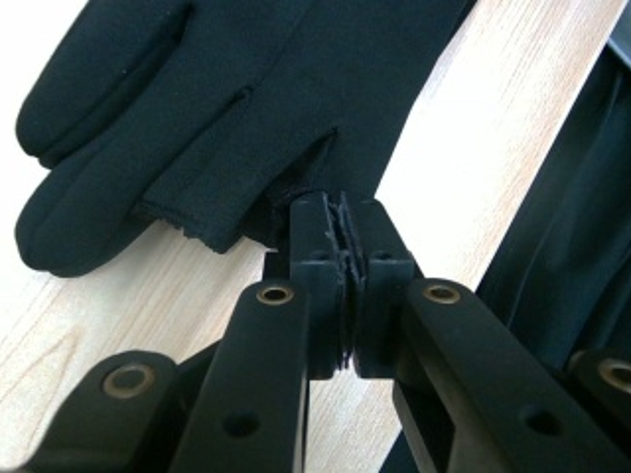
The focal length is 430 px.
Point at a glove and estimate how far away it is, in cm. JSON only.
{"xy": [211, 107], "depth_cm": 12.7}
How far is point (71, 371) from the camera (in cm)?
14.3
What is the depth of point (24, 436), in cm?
13.9
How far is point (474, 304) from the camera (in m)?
0.07
